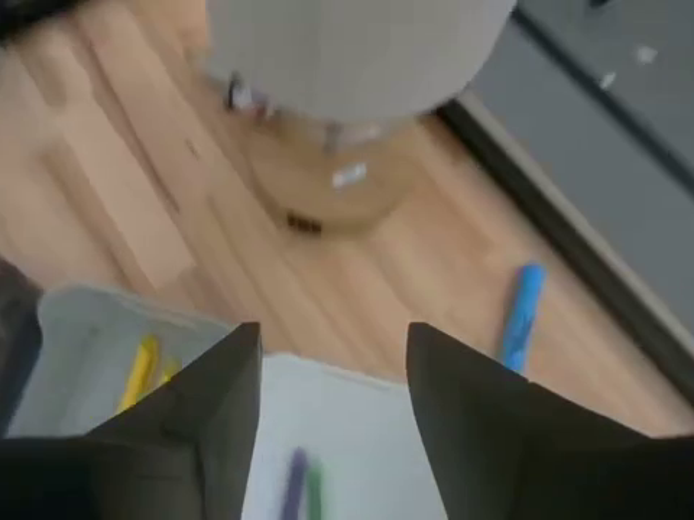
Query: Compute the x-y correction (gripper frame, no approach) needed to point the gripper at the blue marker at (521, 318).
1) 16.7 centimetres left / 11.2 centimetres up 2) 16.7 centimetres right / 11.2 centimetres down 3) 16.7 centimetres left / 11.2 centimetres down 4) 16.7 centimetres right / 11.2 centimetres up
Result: 2
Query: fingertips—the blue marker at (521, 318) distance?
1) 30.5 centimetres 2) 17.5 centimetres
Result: 1
